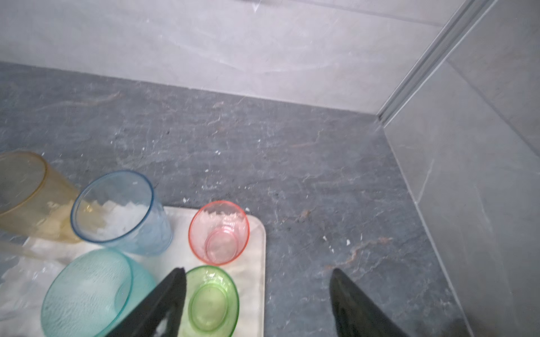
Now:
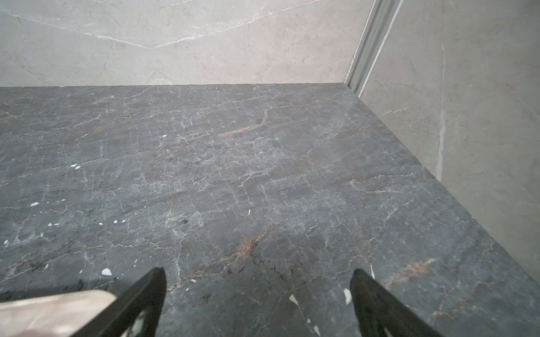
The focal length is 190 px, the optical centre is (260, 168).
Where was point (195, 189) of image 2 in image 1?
[280, 178]
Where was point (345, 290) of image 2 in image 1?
[347, 240]
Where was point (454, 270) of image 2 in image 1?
[400, 245]
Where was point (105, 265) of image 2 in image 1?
[246, 206]
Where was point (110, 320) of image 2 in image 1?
on the gripper
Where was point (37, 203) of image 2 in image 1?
[207, 170]
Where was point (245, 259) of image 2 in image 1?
[305, 218]
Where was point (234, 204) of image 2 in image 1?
[300, 191]
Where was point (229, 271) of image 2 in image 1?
[297, 221]
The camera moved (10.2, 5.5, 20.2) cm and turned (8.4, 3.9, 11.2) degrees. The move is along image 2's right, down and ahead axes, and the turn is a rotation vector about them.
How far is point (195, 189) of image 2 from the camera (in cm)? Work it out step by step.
Match in image 1: (280, 178)
Lens distortion: small
With the camera's turn undone = (280, 178) rotated by (-8.4, -3.9, -11.2) degrees = (272, 203)
Disparity in x = 272 − 195 = 77 px
Pixels from centre = 272 − 260 = 12 px
Depth = (focal length × move right − pixels from centre × move ahead) ÷ disparity = (190 × 10.2 − 12 × 20.2) ÷ 77 = (1938 − 242.4) ÷ 77 = 1695.6 ÷ 77 = 22.0 cm
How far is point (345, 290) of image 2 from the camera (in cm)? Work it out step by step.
Match in image 1: (347, 240)
Lens distortion: small, but non-square pixels can throw off triangulation
Depth by eye ≈ 16.4 cm
